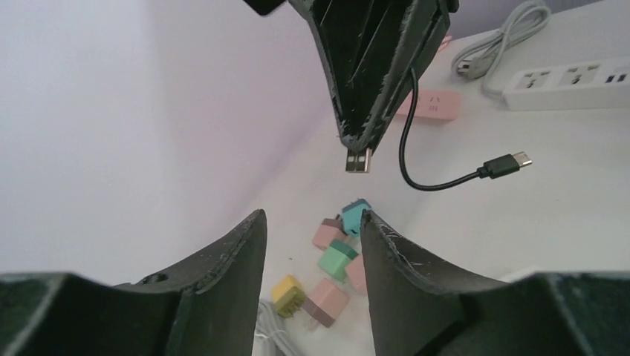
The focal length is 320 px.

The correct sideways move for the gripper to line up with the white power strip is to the right.
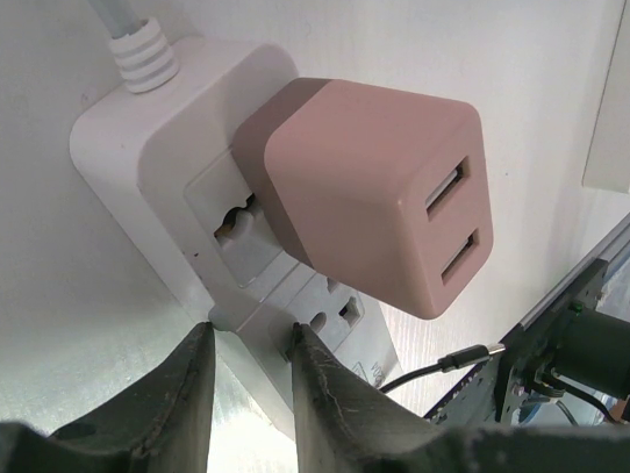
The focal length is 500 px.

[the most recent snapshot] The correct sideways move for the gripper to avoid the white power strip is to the right.
